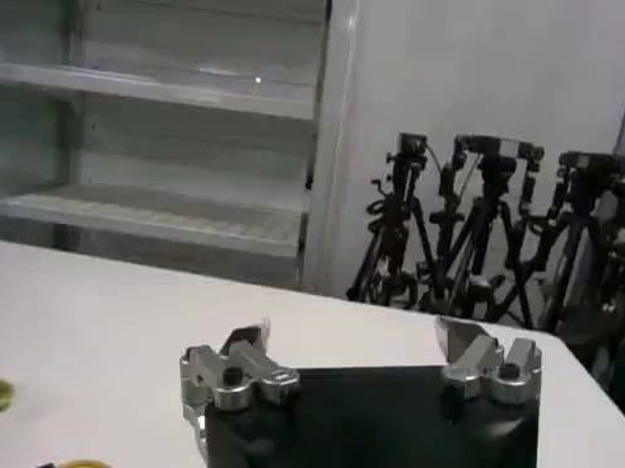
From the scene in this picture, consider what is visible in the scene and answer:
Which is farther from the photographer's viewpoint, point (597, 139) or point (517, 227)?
point (597, 139)

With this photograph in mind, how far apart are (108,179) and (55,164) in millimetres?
172

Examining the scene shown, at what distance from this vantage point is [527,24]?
4.690 feet

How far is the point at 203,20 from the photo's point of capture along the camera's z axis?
1436 millimetres

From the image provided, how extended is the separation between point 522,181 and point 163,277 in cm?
119.3

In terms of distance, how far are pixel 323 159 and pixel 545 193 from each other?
83.9 cm

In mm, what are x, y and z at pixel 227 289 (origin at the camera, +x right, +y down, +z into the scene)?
(-127, 84, 648)

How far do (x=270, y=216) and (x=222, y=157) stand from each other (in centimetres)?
29.5

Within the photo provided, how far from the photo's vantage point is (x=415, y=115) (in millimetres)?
1537

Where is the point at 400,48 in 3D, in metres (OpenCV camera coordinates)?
(0.317, -0.663, 1.499)

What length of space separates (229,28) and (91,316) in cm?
119.2

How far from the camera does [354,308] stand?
62.6 centimetres

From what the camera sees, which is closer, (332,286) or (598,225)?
(598,225)

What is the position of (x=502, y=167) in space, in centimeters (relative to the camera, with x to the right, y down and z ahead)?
(53.6, -18.8, 115.0)

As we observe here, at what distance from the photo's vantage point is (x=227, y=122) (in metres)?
1.48

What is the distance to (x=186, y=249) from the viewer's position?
5.181 feet

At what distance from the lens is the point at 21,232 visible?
4.778ft

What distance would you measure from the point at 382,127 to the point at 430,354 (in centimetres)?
118.3

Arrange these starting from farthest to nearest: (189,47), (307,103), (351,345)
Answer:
1. (189,47)
2. (307,103)
3. (351,345)

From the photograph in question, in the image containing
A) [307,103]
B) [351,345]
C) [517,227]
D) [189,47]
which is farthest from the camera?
[189,47]

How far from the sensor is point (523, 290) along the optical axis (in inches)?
50.01

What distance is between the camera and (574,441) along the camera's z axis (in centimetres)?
37.2
